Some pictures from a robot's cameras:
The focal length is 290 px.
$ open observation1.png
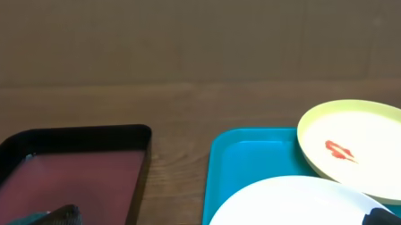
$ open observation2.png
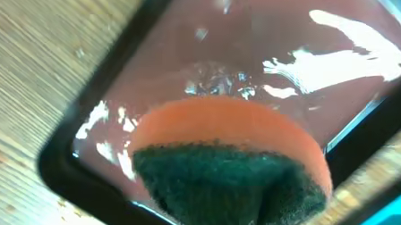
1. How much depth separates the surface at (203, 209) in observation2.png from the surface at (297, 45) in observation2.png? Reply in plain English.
The range offset of the surface at (297, 45) in observation2.png beyond the surface at (203, 209) in observation2.png is 14.5 cm.
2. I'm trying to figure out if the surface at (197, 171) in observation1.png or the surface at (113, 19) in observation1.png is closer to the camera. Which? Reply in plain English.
For the surface at (197, 171) in observation1.png versus the surface at (113, 19) in observation1.png, closer to the camera is the surface at (197, 171) in observation1.png.
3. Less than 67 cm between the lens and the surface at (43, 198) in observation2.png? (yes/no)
yes
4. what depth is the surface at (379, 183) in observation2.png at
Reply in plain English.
The camera is separated from the surface at (379, 183) in observation2.png by 24.5 cm.
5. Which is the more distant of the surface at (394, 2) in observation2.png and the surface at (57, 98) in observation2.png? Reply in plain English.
Comparing the surface at (57, 98) in observation2.png and the surface at (394, 2) in observation2.png, the more distant object is the surface at (57, 98) in observation2.png.
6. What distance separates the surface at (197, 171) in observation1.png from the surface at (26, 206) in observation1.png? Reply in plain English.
distance from the surface at (197, 171) in observation1.png to the surface at (26, 206) in observation1.png is roughly 19.5 cm
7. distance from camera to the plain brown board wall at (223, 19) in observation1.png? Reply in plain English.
From where the picture was taken, the plain brown board wall at (223, 19) in observation1.png is about 56.7 cm away.
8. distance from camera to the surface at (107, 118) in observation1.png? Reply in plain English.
The distance between the camera and the surface at (107, 118) in observation1.png comes out to 50.9 cm.
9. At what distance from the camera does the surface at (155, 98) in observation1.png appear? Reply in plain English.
The depth of the surface at (155, 98) in observation1.png is 56.5 cm.
